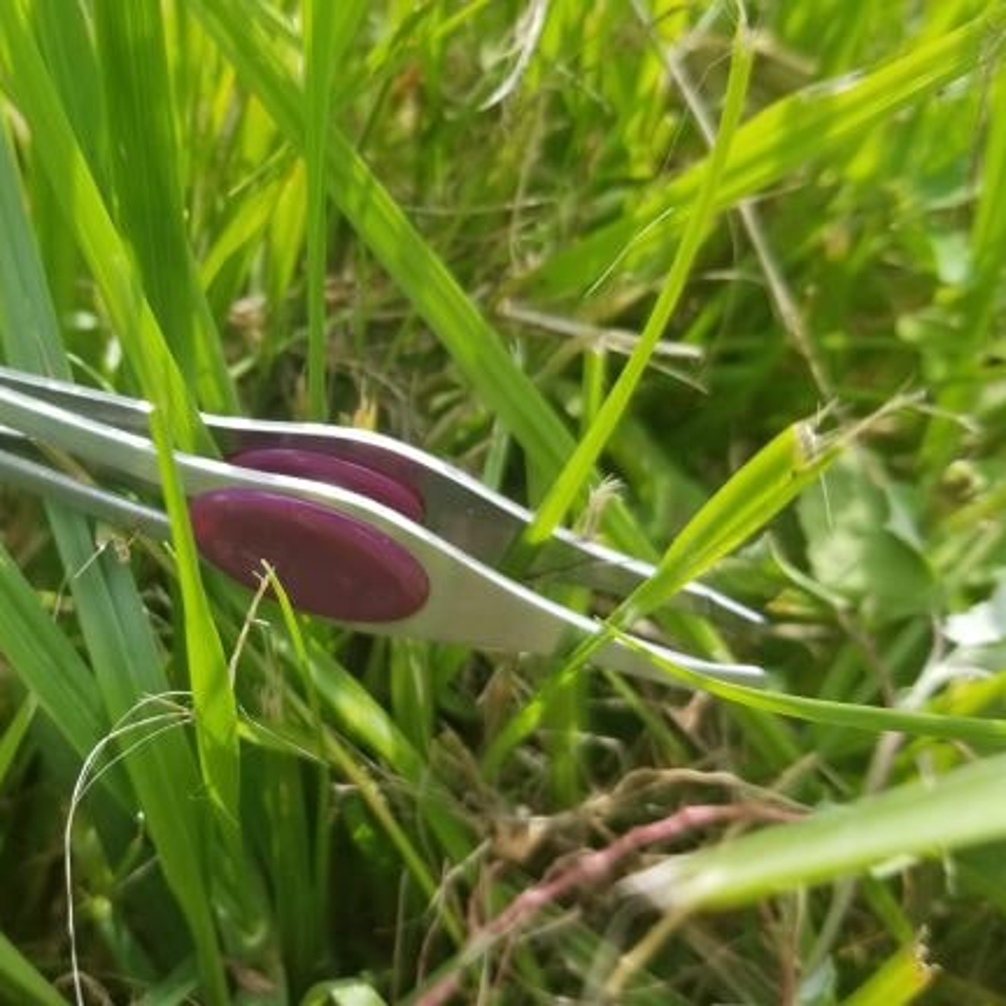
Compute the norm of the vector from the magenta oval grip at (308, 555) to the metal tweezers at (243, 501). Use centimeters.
0.7cm.
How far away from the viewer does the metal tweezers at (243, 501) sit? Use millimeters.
208mm.
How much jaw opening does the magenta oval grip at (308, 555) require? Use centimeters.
0.8cm.
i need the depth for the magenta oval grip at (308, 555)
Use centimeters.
21.0cm.
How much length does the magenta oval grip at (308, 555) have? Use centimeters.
2.1cm.
